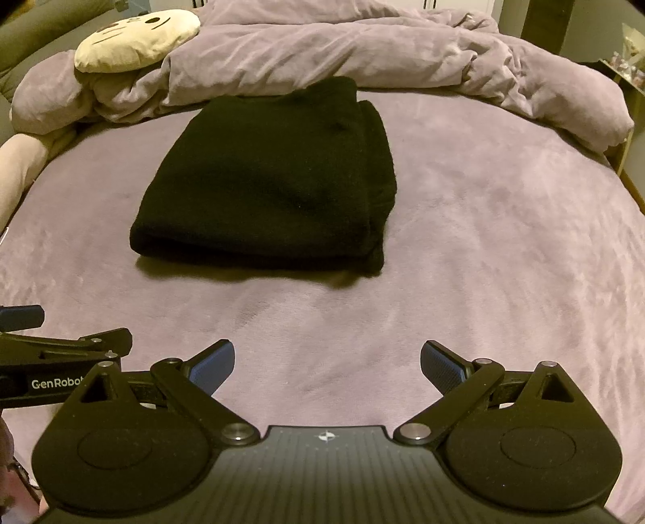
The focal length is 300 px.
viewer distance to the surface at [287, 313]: 27.0 cm.
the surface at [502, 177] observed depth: 38.2 cm.
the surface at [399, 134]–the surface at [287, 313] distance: 34.3 cm.
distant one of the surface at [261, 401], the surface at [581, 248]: The surface at [581, 248].
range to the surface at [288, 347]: 25.4 cm.
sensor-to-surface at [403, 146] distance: 41.7 cm.
